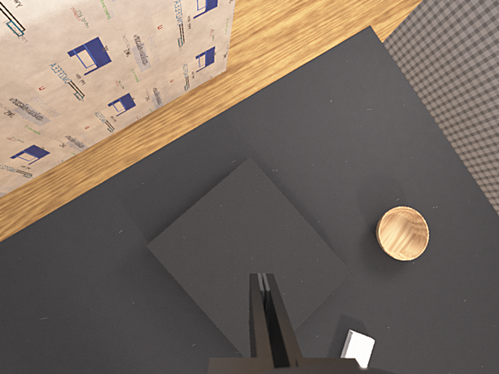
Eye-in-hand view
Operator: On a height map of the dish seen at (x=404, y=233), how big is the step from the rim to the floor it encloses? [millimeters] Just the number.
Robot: 21
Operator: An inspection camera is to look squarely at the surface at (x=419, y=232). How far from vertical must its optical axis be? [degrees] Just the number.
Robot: 68
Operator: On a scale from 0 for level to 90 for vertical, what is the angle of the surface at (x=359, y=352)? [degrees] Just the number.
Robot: 0
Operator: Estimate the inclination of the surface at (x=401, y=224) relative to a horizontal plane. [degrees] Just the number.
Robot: 0
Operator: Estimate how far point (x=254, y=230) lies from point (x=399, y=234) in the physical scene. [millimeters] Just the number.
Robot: 208
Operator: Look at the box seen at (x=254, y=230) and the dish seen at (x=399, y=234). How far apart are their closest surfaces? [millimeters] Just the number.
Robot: 55
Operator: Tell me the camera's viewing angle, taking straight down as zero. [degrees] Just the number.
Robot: 10
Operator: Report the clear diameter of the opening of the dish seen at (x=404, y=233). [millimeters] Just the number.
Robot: 68
